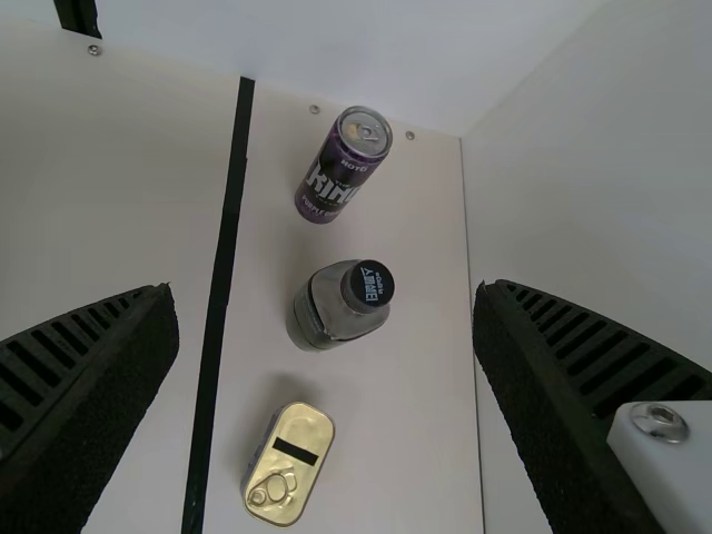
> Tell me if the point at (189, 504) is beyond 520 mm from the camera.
no
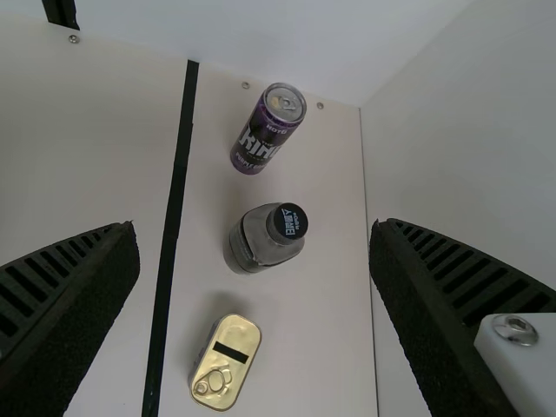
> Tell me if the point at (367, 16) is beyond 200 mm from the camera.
yes
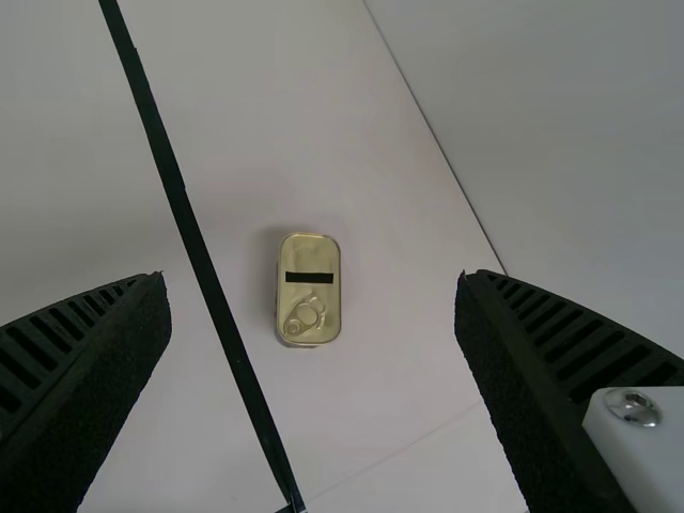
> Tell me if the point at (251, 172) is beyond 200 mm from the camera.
yes
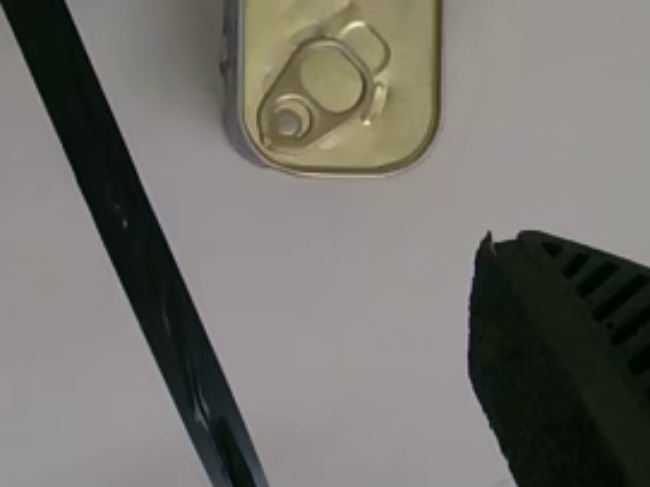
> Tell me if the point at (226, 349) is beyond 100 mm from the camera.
yes
